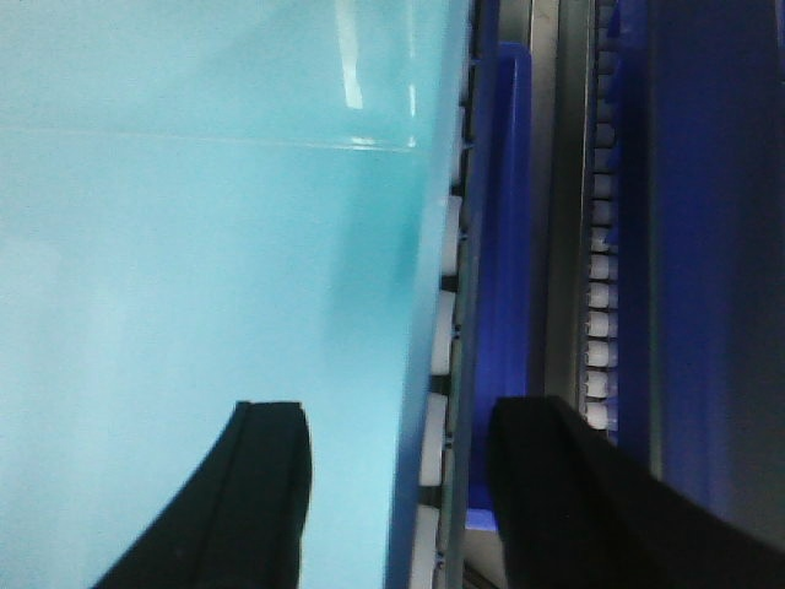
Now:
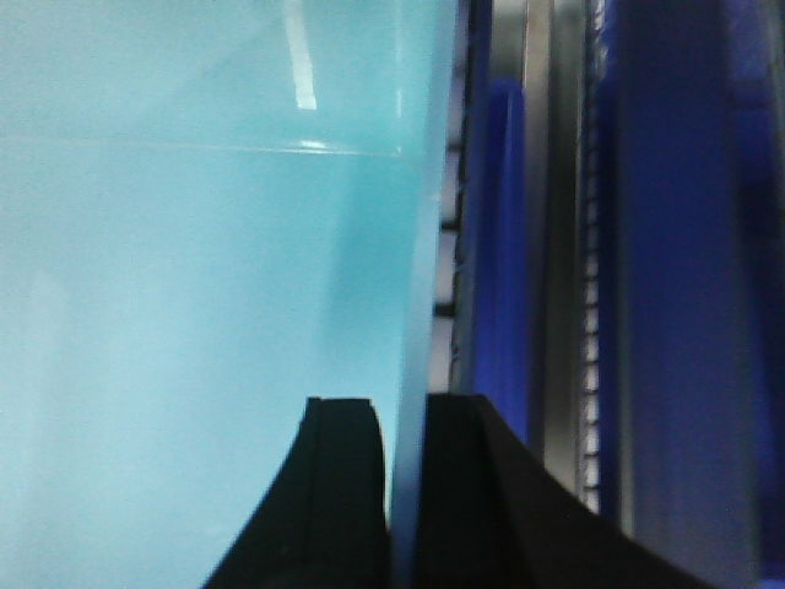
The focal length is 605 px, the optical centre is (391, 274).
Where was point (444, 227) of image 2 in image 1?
[450, 193]
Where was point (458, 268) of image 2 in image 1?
[462, 235]
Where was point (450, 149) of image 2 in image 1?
[457, 104]
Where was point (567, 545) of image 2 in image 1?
on the gripper
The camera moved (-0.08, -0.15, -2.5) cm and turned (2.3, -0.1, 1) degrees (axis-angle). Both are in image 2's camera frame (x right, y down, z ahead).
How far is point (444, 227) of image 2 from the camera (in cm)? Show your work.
Match in image 1: (450, 193)
Lens distortion: small
Without the rotation = (450, 193) rotated by (-2.3, 0.1, -1) degrees = (450, 217)
Parallax in y = 217 − 227 = -10 px
Pixels from centre = 217 − 274 = -57 px
Depth = (focal length × move down − pixels from centre × move ahead) ÷ parallax = (605 × (-0.15) − (-57) × (-2.5)) ÷ (-10) = (-90.75 − 142.5) ÷ (-10) = -233.25 ÷ (-10) = 23.3 cm
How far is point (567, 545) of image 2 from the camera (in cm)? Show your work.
Match in image 1: it moves with the camera, so can't triangulate
Depth by eye ≈ 6.9 cm
